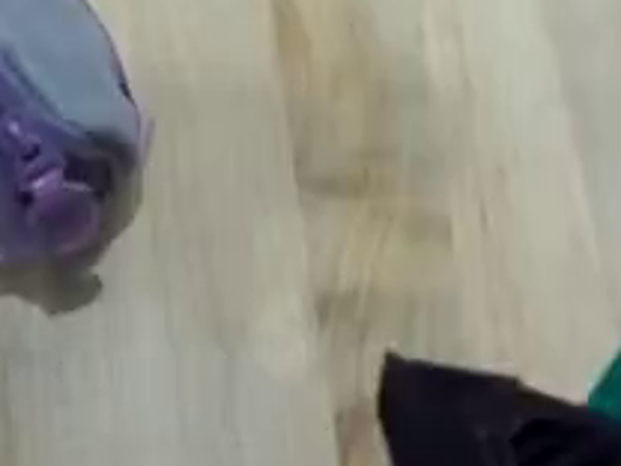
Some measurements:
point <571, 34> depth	37.8 centimeters
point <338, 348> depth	32.7 centimeters
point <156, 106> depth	33.7 centimeters
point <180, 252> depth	32.4 centimeters
